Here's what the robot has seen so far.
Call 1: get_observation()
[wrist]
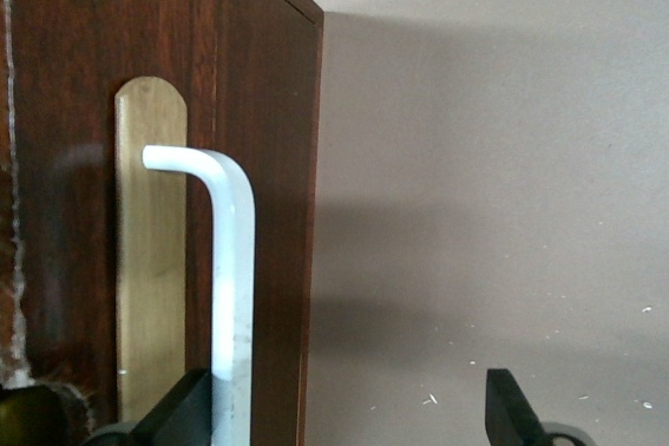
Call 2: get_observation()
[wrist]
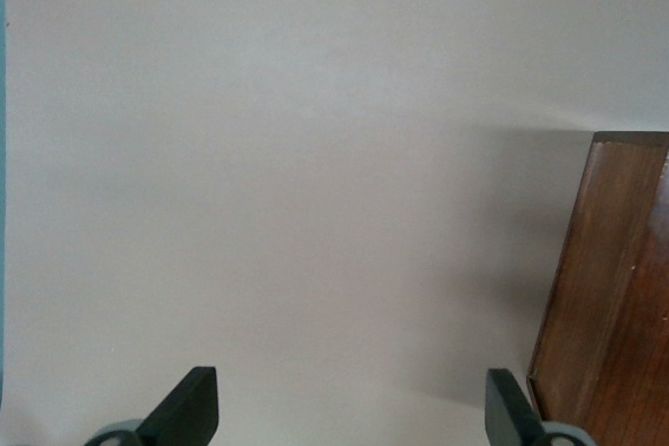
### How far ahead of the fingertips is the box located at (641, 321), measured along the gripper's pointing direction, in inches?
8.7 inches

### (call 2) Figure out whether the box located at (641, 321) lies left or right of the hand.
Right

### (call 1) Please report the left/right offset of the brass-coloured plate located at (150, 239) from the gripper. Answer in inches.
Left 2.6 inches

